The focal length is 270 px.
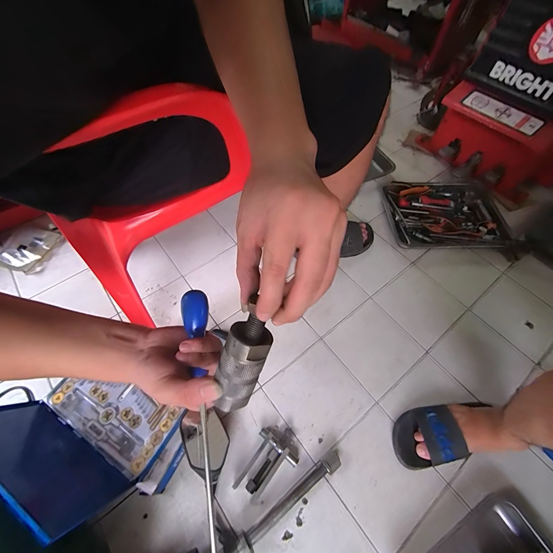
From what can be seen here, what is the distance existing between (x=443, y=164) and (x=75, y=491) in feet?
5.038

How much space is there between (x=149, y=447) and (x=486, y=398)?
78.5cm

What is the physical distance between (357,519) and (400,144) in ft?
4.404

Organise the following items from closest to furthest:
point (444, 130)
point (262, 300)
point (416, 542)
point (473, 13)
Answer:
point (262, 300) < point (416, 542) < point (444, 130) < point (473, 13)

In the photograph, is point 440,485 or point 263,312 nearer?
point 263,312

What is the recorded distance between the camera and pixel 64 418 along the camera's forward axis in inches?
22.99

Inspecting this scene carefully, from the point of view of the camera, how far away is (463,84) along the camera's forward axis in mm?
941

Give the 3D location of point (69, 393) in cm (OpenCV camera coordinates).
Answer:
(-47.1, 26.6, 61.7)

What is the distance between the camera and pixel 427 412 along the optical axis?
0.621 m

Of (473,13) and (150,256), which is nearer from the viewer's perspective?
(150,256)

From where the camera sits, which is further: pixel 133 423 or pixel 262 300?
pixel 133 423

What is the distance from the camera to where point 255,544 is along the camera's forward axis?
0.524 metres

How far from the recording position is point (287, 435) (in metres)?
0.608

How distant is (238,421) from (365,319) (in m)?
0.424

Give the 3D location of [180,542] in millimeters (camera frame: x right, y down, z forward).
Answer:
(-186, 516, 526)

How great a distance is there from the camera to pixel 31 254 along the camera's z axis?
2.829 feet

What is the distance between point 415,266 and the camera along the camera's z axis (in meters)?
0.873

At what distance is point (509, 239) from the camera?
2.889 ft

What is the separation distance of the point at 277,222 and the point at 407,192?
954 millimetres

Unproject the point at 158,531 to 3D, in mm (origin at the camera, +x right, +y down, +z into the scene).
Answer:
(-232, 502, 535)

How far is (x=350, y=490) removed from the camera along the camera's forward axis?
0.568 metres

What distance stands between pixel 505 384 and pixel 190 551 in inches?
31.75

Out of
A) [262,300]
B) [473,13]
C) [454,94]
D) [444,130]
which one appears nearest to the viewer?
[262,300]
